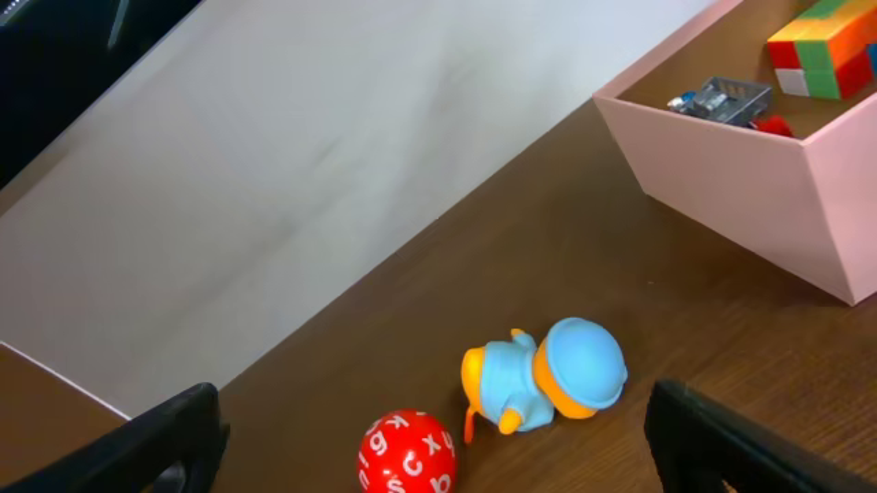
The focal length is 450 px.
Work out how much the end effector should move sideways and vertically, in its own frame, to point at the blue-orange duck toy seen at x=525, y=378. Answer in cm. 5.4 centimeters to the right and 12.3 centimeters down
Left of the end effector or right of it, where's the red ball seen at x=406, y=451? left
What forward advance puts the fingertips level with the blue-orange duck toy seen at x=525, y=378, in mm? about 142 millimeters
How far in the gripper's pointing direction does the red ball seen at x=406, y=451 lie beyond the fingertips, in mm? about 114 millimeters
